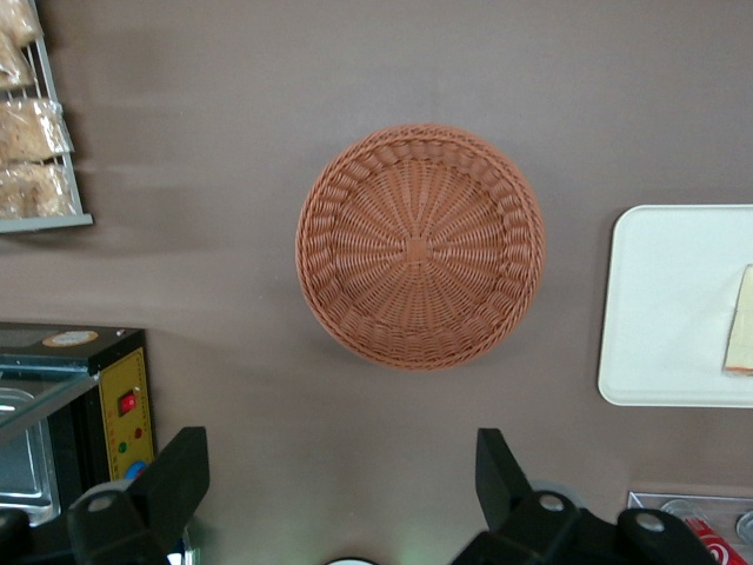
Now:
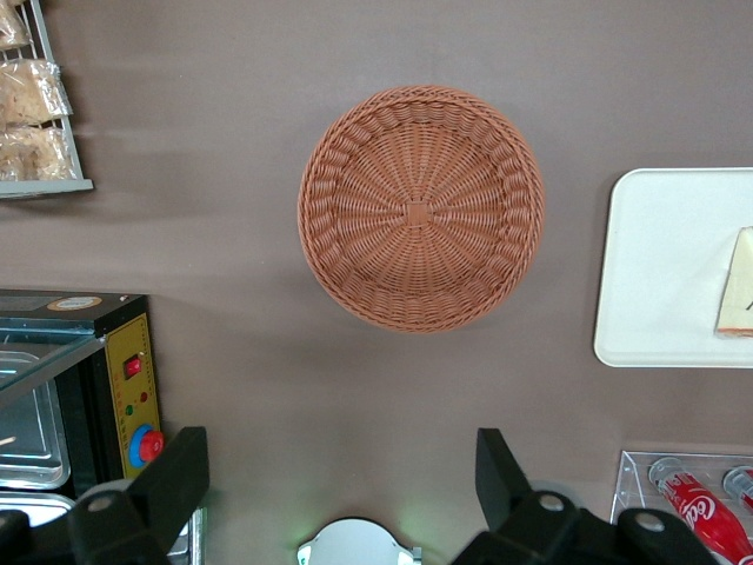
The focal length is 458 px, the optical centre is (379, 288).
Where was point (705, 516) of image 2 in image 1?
out of view
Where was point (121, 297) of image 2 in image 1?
[118, 331]
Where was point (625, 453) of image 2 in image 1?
[632, 495]
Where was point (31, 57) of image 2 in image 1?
[35, 95]
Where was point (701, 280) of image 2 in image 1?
[707, 317]
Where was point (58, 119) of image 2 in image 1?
[59, 156]
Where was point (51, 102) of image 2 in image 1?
[52, 140]
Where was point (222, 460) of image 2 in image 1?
[218, 498]
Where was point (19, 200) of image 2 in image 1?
[18, 234]
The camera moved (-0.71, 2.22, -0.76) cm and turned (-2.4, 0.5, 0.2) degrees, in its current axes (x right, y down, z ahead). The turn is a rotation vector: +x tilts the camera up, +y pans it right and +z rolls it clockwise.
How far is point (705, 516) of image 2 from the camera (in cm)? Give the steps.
In image 1: out of view, so can't triangulate
Depth by eye ≈ 59.4 cm
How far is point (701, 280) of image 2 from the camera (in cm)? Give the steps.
In image 1: (707, 317)
Lens distortion: small
With the camera's turn undone = (707, 317) rotated by (2.4, -0.5, -0.2) degrees = (701, 297)
Parallax in y = 297 - 280 = 17 px
Pixels from centre = 297 - 288 = 9 px
Depth = (focal length * move down - pixels from centre * move ahead) / parallax = (458 * 2.22 - 9 * (-0.76)) / 17 = (1016.76 - (-6.84)) / 17 = 1023.6 / 17 = 60.2 cm
